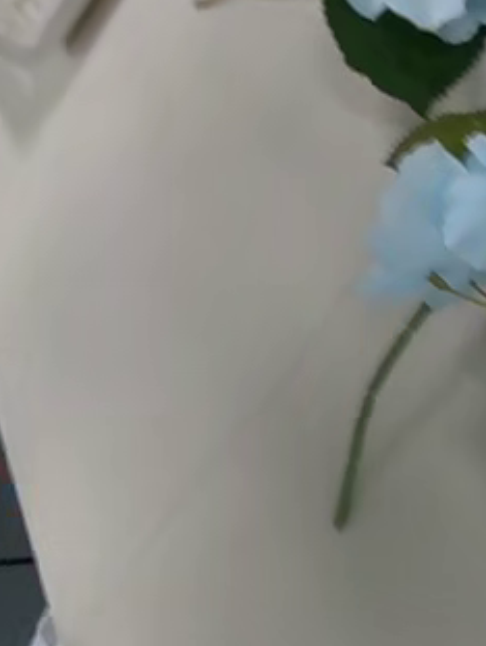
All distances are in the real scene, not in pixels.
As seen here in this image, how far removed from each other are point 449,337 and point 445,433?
0.041 meters

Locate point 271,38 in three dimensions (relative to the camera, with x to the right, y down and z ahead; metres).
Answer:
(0.018, -0.180, 0.507)

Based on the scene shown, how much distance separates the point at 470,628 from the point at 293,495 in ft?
0.349

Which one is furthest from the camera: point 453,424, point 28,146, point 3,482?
point 3,482

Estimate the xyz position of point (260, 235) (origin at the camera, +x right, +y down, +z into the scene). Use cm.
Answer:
(1.0, -4.9, 45.9)

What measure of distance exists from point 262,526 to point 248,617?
0.042 meters

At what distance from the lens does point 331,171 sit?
0.431m

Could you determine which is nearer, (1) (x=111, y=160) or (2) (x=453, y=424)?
(2) (x=453, y=424)

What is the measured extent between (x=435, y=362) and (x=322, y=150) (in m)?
0.148

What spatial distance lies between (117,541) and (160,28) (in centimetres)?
37.8

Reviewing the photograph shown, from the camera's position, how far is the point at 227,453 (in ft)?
1.408

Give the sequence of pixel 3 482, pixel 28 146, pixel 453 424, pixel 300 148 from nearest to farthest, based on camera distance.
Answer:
pixel 453 424
pixel 300 148
pixel 28 146
pixel 3 482

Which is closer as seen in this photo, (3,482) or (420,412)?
(420,412)

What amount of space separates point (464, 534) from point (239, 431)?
0.465 feet

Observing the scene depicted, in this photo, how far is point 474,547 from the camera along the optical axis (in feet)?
1.031

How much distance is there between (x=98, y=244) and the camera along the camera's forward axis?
0.589 meters

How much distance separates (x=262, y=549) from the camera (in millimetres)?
393

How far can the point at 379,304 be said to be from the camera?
38.2 cm

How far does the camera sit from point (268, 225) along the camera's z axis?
17.90 inches

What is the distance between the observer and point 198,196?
515mm

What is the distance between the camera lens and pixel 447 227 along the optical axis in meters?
0.250

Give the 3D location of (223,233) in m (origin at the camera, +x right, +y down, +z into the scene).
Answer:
(-0.011, -0.053, 0.484)
